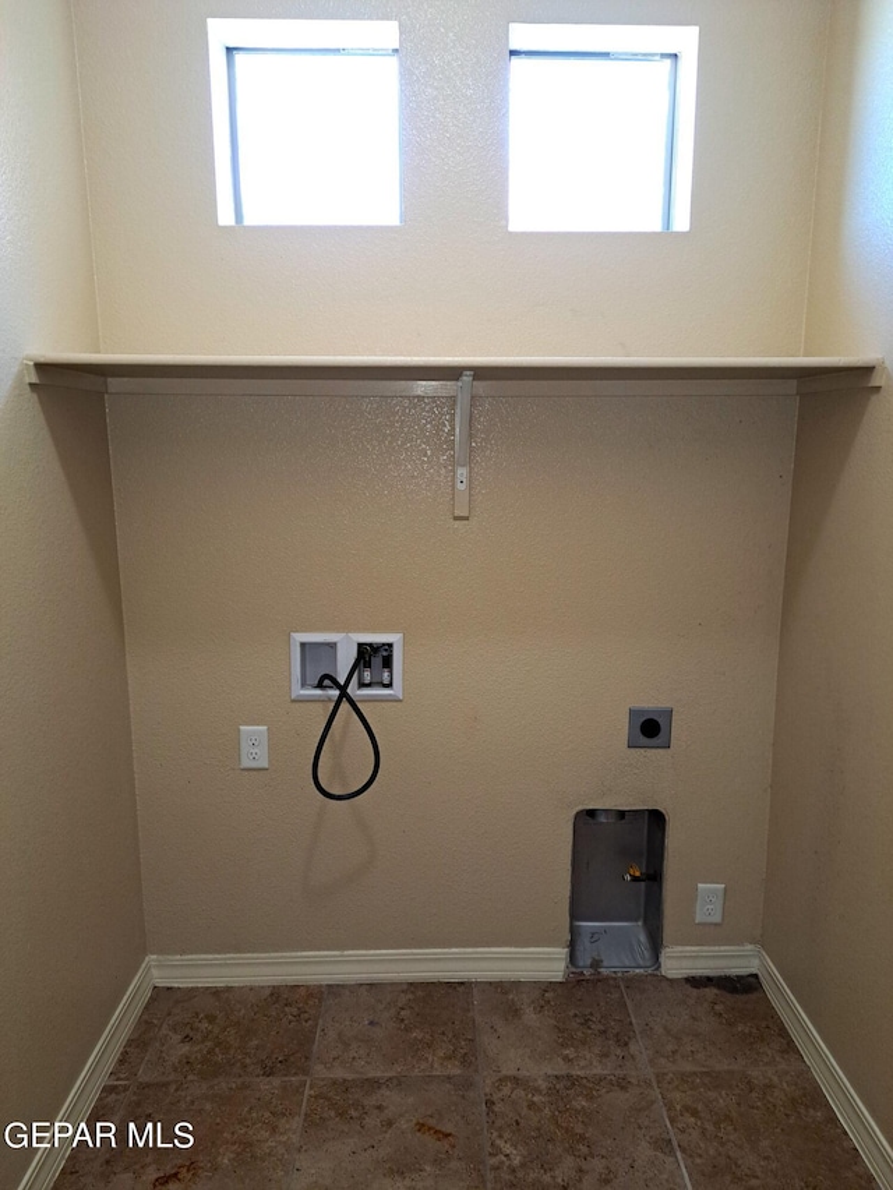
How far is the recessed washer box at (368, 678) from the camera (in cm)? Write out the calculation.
Opposite edges: (290, 667), (403, 667)
Actual size: about 27.9 cm
Size in pixels = 403 - 290 = 113 px
Focal length: about 750 px
Distance from the camera = focal length * actual size / size in pixels = 750 * 27.9 / 113 = 185.2 cm
